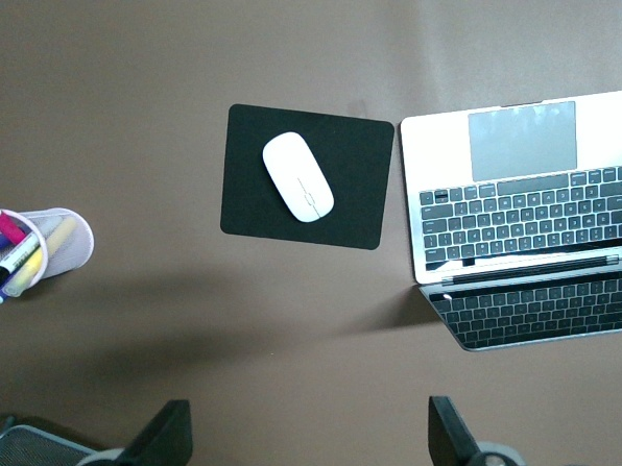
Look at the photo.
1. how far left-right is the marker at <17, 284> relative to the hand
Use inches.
left: 12.3
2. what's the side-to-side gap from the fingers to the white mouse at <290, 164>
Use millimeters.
left: 47
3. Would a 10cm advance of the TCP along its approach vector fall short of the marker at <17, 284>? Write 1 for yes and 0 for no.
1
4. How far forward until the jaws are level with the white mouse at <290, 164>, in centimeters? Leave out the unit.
33.9
